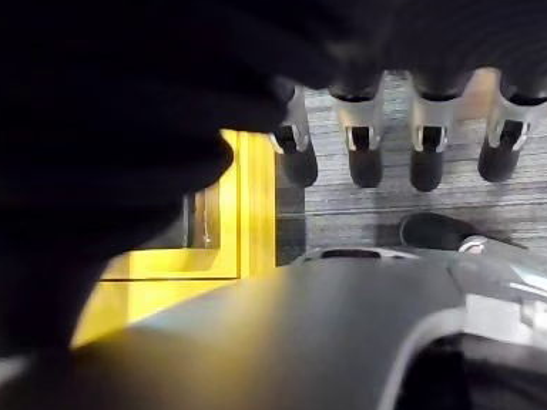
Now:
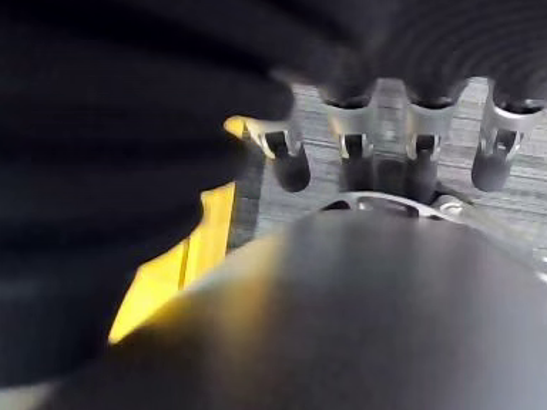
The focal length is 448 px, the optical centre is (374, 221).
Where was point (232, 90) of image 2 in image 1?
on the gripper
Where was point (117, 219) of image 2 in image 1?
on the gripper
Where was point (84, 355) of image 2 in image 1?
on the gripper
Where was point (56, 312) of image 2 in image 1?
on the gripper
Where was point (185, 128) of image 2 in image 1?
on the gripper
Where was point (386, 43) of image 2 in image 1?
on the gripper
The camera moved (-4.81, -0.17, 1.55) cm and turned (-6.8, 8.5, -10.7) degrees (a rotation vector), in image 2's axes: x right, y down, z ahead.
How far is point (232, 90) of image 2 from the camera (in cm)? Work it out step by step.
Match in image 1: it moves with the camera, so can't triangulate
Depth ≈ 6.7 cm
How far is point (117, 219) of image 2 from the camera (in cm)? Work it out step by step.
Match in image 1: it moves with the camera, so can't triangulate
Depth ≈ 6.3 cm
